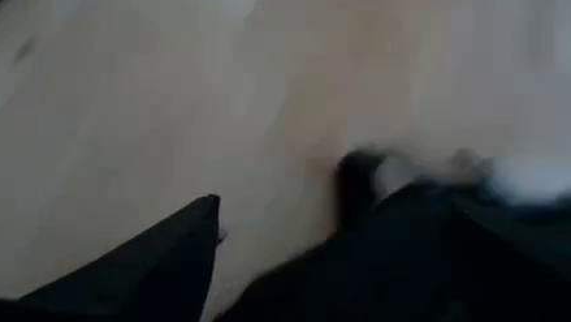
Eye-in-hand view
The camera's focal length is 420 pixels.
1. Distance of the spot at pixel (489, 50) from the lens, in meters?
The spot at pixel (489, 50) sits about 0.35 m away.
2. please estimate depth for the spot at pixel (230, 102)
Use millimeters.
That's 251 mm.
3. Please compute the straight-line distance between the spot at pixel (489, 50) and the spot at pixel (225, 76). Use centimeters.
23 cm or so.
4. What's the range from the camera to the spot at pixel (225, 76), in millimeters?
About 254 mm.
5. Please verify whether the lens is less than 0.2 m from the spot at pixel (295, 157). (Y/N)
N
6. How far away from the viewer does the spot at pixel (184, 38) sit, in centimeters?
Its depth is about 25 cm.
